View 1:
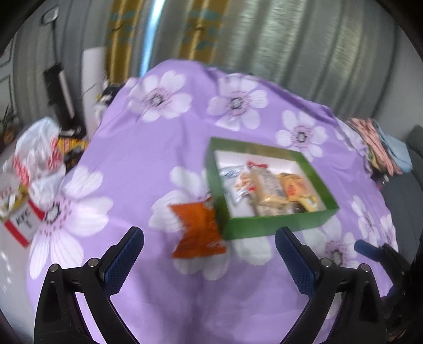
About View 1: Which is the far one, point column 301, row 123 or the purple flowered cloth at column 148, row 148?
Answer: Point column 301, row 123.
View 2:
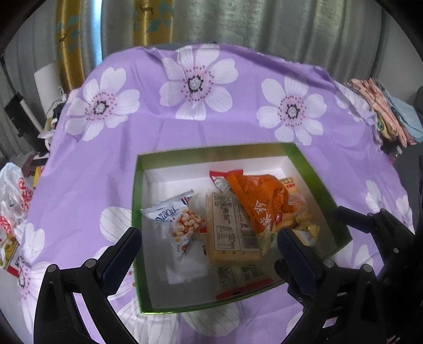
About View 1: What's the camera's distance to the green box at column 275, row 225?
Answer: 24.8 centimeters.
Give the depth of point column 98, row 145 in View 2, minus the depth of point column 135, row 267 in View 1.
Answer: 12.4 centimeters.
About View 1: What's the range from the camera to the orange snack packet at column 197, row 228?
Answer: 21.5 centimeters.
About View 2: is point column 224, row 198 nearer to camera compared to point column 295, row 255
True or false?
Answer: False.
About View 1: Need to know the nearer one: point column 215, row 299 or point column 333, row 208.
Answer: Point column 215, row 299.
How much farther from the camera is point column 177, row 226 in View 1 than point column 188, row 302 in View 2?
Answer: 9.7 centimeters.
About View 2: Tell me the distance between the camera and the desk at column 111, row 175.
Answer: 26.1 centimeters.
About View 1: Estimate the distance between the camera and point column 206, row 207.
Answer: 24.3 centimeters.
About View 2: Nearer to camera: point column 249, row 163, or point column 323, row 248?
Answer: Point column 323, row 248.
